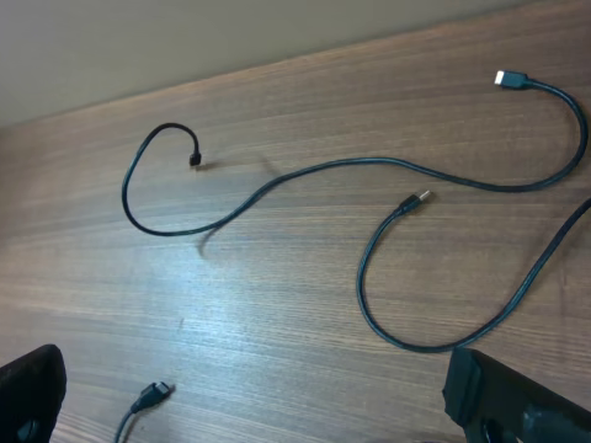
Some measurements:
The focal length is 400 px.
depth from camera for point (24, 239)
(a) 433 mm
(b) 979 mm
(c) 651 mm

(c) 651 mm

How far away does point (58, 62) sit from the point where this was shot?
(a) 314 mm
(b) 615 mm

(b) 615 mm

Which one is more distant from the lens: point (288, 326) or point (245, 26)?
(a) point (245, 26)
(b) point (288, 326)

(a) point (245, 26)

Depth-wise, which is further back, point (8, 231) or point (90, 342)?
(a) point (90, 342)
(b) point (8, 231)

(b) point (8, 231)

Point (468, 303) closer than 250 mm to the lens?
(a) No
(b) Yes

(a) No

